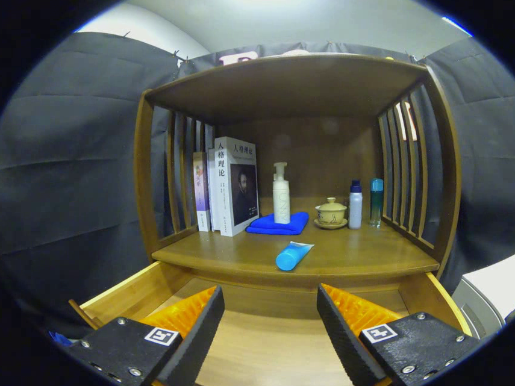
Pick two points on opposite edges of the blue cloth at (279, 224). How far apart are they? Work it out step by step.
Real size ≈ 15.5 cm
Edge pixels: (247, 227), (307, 222)
Size in pixels = √((307 − 247)² + (227 − 222)²) = 60 px
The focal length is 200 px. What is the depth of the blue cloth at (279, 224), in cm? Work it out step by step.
Depth = focal length × real size / size in pixels = 200 × 15.5 / 60 = 51.7 cm
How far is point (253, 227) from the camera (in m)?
0.490
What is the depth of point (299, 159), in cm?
58.2
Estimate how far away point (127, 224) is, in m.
0.771
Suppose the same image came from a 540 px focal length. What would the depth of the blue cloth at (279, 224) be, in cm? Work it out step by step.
Depth = focal length × real size / size in pixels = 540 × 15.5 / 60 = 139.5 cm
